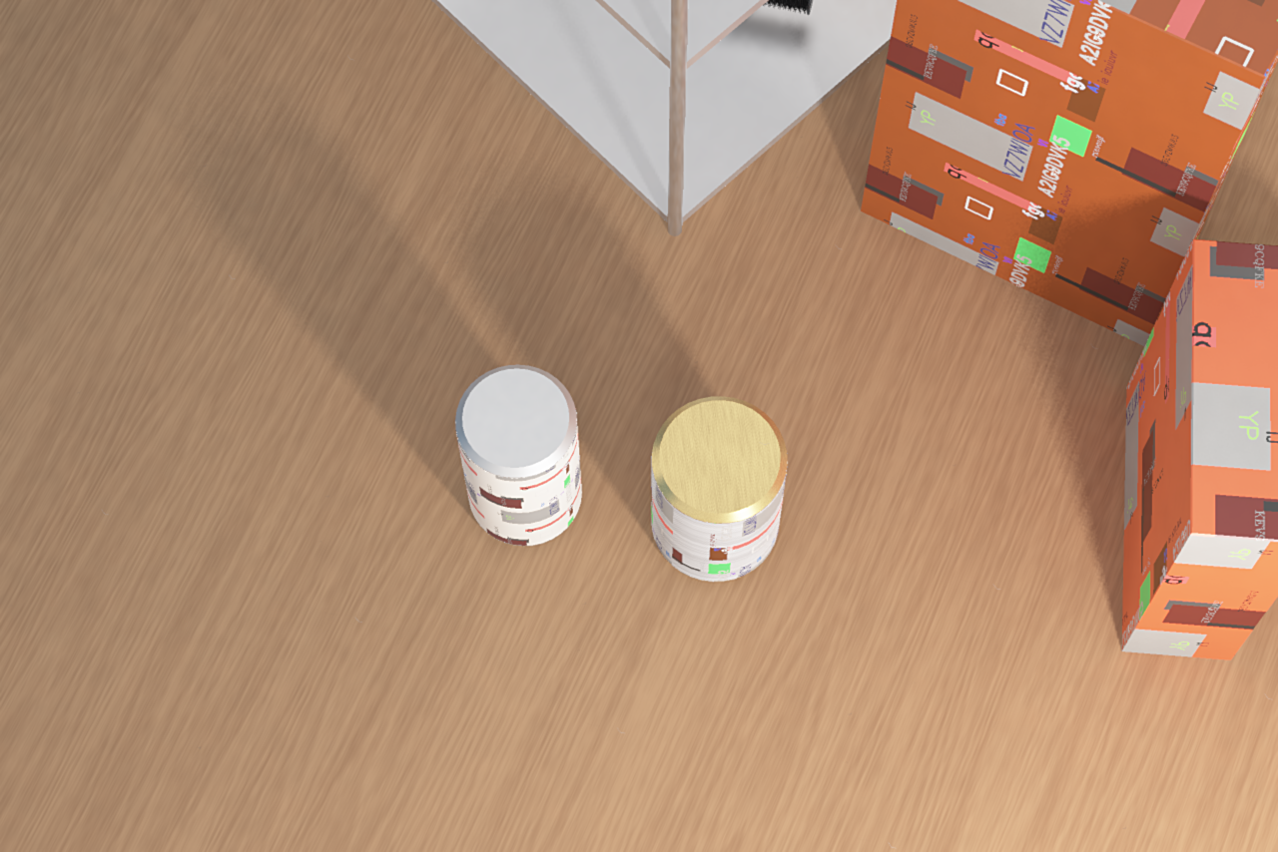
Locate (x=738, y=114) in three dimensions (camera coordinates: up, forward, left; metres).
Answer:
(0.192, 1.615, -0.061)

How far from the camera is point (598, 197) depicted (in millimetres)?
1604

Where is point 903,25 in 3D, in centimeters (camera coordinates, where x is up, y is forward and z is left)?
(21.2, 138.6, -14.0)

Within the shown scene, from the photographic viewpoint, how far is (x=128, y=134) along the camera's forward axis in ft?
5.318

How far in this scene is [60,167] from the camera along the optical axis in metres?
1.613

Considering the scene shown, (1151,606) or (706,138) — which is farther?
(706,138)

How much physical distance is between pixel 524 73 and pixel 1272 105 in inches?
18.29

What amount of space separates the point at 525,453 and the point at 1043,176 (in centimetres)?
32.6

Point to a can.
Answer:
[717,488]

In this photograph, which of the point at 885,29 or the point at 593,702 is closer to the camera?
the point at 593,702

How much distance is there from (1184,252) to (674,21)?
0.317 m

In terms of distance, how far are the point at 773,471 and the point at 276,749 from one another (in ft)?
1.064

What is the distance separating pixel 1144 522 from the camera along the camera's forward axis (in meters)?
1.451

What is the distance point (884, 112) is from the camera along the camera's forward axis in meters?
1.477

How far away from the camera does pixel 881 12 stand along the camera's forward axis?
1641 mm

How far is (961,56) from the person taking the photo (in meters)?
1.383

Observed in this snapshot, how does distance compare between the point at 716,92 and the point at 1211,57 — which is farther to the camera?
the point at 716,92

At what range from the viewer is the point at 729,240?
1593mm
